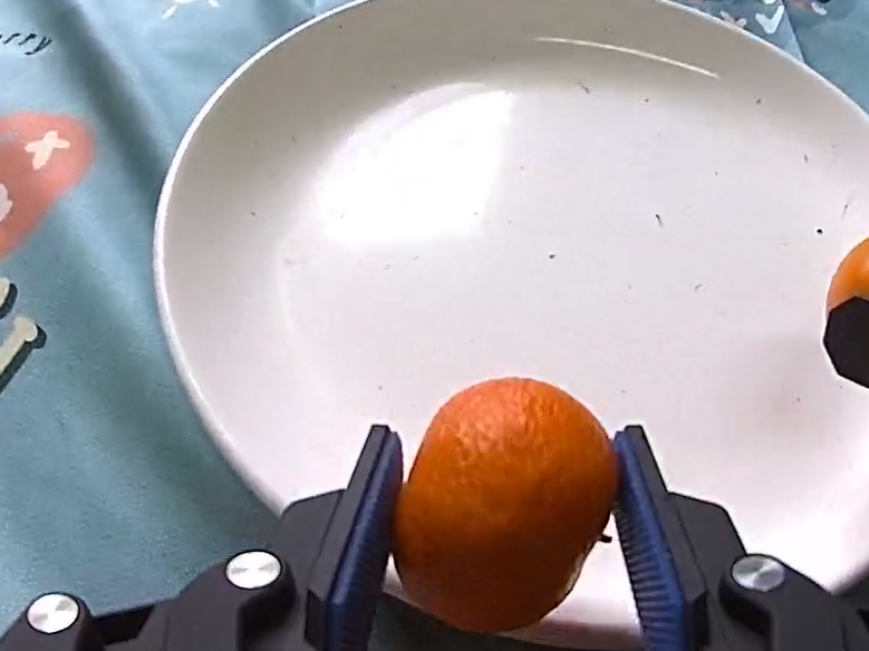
(1) Which has more distance from the camera: the big mandarin at <505, 498> or the white plate?
Solution: the white plate
(2) Before the grasp: does the big mandarin at <505, 498> fit within a 20 mm grip aperture? Write 1 for yes and 0 for no.
Solution: 0
